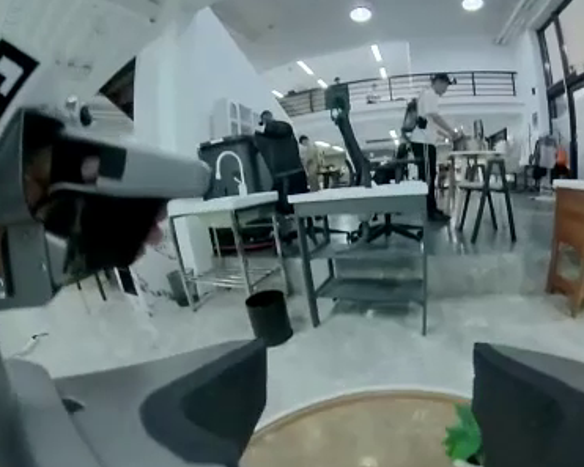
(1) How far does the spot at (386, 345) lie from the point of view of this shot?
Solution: 1.043 m
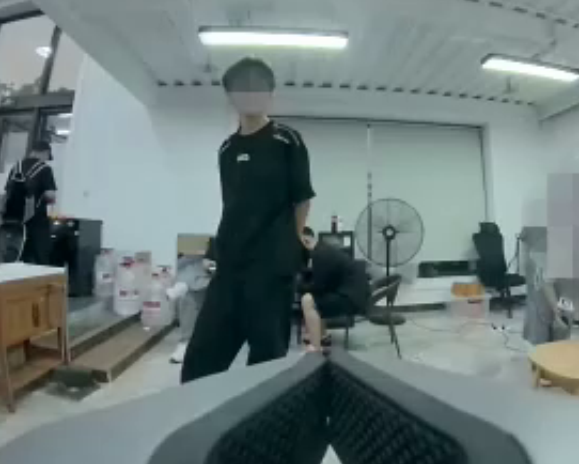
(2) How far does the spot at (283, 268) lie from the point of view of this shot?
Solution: 1.250 m
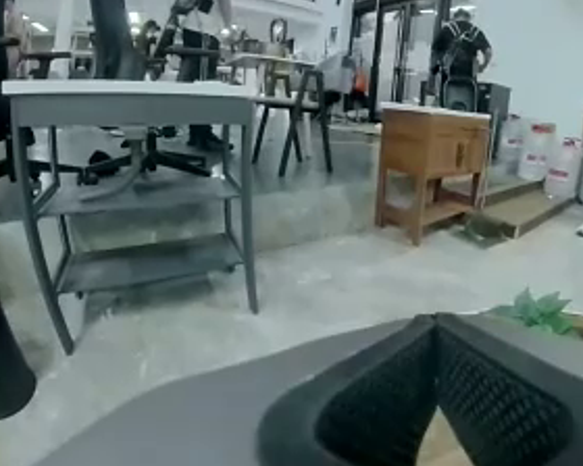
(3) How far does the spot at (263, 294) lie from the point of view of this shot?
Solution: 1.310 m
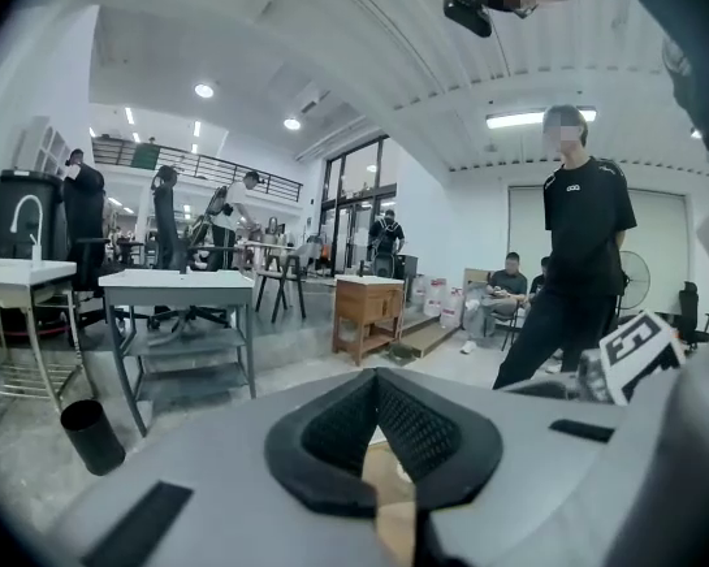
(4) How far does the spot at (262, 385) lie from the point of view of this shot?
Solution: 1.237 m
